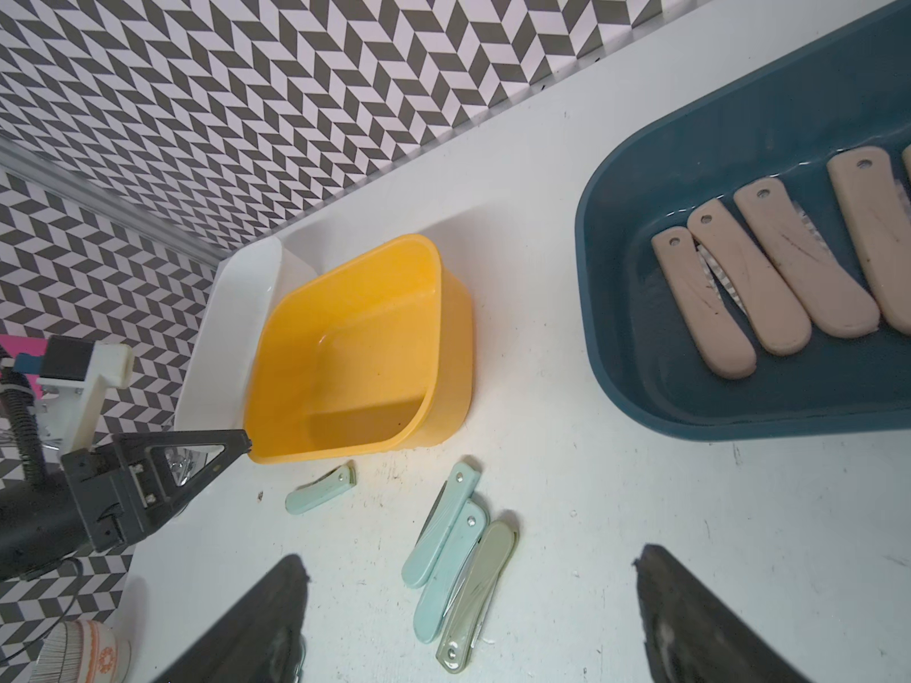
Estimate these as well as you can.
(1) What horizontal direction, left or right, takes the yellow box located at (360, 382) to the dark blue storage box located at (873, 86) in this picture?
Solution: right
(2) In the image, is the yellow box located at (360, 382) up or down from the dark blue storage box located at (873, 86)?
Solution: down
(3) Measured from the camera, is the dark blue storage box located at (873, 86) closer or farther than the yellow box located at (360, 382)?
Solution: closer
